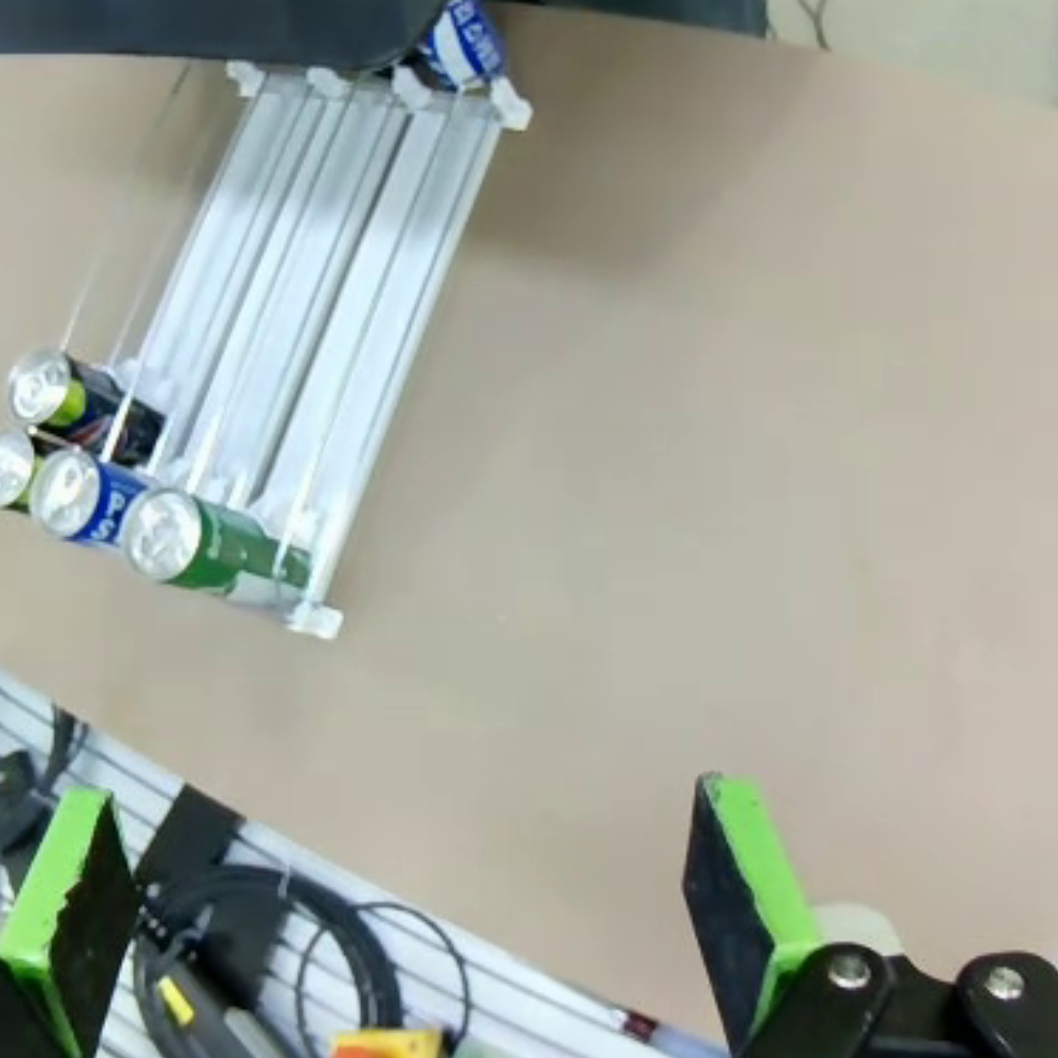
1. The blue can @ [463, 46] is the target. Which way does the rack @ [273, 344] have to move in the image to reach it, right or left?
Right
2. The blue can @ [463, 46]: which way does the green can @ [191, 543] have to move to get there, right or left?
Right
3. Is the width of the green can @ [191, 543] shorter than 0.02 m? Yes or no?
No
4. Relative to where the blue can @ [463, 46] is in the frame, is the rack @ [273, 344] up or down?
Down
